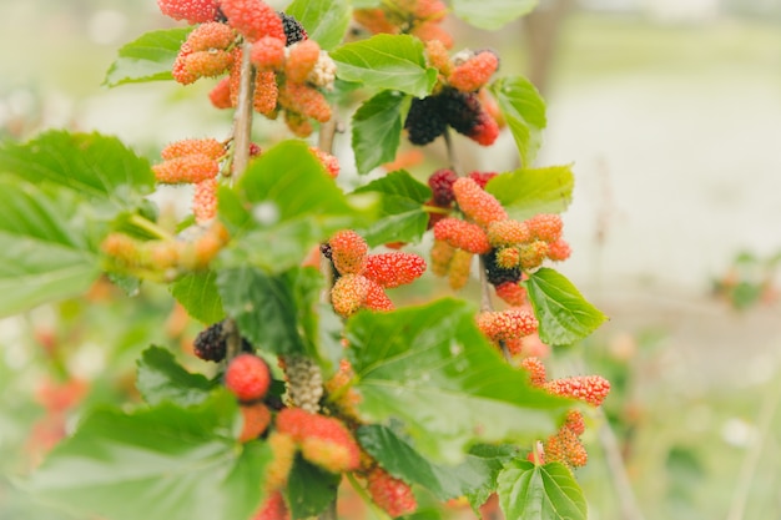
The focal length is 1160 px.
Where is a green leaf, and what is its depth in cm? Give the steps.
Position in the image: (443, 379)
Endpoints: (346, 332), (548, 432)
Span in the image = sqrt((548 - 346)^2 + (432 - 332)^2) = 225 px
Actual span ≈ 6.4 cm
Distance = focal length * actual span / span in the image = 1160 * 6.4 / 225 = 33.0 cm
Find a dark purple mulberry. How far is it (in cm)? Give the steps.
Position in the image: (424, 120)
Endpoints: (419, 145), (431, 96)
Span in the image = sqrt((431 - 419)^2 + (145 - 96)^2) = 50 px
Actual span ≈ 2.1 cm
Distance = focal length * actual span / span in the image = 1160 * 2.1 / 50 = 48.7 cm
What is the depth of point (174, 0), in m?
0.389
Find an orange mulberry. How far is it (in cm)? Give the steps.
Position in the image: (321, 439)
Endpoints: (280, 412), (358, 464)
Span in the image = sqrt((358 - 280)^2 + (464 - 412)^2) = 94 px
Actual span ≈ 2.7 cm
Distance = focal length * actual span / span in the image = 1160 * 2.7 / 94 = 33.3 cm
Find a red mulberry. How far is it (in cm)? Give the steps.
Position in the image: (393, 268)
Endpoints: (363, 271), (424, 267)
Span in the image = sqrt((424 - 363)^2 + (271 - 267)^2) = 61 px
Actual span ≈ 2.1 cm
Distance = focal length * actual span / span in the image = 1160 * 2.1 / 61 = 39.9 cm
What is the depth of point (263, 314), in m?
0.321
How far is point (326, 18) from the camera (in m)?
0.422
